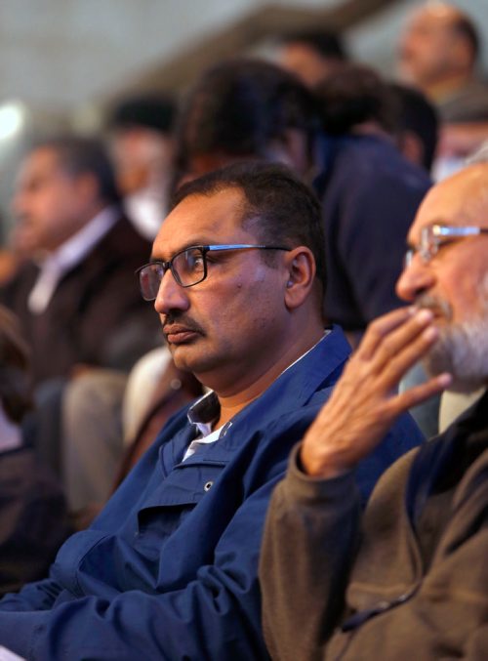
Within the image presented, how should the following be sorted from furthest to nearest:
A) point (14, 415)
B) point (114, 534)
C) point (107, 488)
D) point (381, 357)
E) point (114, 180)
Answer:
point (114, 180)
point (107, 488)
point (14, 415)
point (114, 534)
point (381, 357)

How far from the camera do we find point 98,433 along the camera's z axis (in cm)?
780

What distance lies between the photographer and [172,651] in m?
3.66

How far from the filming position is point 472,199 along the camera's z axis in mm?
3789

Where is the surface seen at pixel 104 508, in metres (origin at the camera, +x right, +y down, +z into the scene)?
(-0.28, 0.35, 4.68)

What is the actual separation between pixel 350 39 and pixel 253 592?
9976mm

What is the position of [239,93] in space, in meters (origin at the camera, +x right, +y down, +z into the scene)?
(-0.01, -0.66, 6.57)

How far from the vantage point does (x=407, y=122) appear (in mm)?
7988

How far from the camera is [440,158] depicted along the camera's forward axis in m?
9.28

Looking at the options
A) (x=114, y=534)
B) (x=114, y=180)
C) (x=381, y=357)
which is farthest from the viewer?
(x=114, y=180)

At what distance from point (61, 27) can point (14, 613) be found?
12609 millimetres

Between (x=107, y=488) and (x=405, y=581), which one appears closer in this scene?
(x=405, y=581)

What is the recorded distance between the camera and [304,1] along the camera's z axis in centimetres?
1414

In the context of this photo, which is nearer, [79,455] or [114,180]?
[79,455]

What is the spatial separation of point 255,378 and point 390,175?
6.61ft

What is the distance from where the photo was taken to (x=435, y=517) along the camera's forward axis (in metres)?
3.33

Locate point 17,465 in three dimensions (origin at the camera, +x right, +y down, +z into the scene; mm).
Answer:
(-536, 318, 5586)

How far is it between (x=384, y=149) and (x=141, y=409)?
1236mm

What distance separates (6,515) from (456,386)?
6.10ft

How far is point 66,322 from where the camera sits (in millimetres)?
9133

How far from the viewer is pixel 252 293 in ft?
14.4

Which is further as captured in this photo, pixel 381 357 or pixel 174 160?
pixel 174 160

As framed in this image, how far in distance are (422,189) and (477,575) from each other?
3.34m
